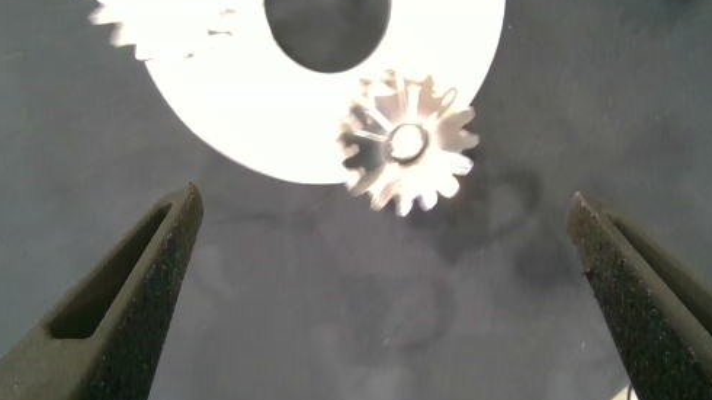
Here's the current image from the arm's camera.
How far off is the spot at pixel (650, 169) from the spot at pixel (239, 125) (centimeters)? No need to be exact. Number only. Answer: 19
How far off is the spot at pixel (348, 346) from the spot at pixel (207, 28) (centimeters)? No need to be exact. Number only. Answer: 16
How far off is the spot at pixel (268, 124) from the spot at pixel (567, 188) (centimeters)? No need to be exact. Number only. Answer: 14
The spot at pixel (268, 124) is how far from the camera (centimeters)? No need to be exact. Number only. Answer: 19
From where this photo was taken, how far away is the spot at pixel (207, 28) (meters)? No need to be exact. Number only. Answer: 0.16
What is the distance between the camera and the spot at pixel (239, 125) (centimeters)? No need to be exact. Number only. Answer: 19
